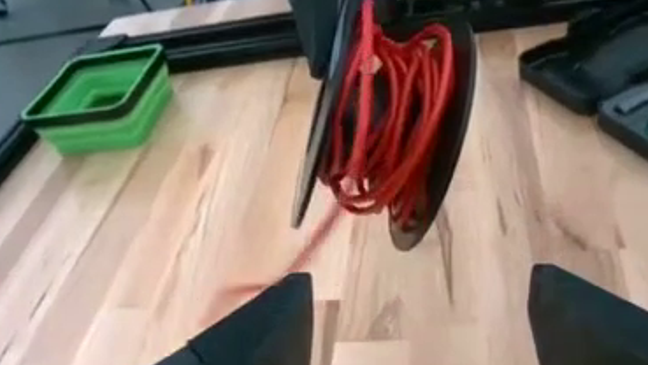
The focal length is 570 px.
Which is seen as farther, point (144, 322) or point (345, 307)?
point (144, 322)

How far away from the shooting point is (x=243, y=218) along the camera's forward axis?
0.452 meters

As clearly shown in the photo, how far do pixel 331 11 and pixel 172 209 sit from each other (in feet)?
1.108

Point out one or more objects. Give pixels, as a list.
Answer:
- cord (394, 107)

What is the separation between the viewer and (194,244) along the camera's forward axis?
17.45 inches

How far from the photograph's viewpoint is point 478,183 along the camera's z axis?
412mm

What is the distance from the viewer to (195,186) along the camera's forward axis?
0.499 meters

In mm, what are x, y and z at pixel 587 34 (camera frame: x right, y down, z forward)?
(239, -135, 500)

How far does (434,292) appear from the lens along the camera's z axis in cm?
34.9

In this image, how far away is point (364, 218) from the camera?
1.365ft

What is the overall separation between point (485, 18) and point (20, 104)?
2310mm

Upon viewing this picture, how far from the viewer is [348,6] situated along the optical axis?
178mm

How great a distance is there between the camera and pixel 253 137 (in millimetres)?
534

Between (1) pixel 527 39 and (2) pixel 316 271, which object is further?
(1) pixel 527 39

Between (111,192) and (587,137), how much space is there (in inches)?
15.98

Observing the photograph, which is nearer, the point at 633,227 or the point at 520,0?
the point at 633,227

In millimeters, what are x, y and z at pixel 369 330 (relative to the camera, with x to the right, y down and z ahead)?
(28, 90, 341)

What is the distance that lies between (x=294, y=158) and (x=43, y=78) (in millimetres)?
2418
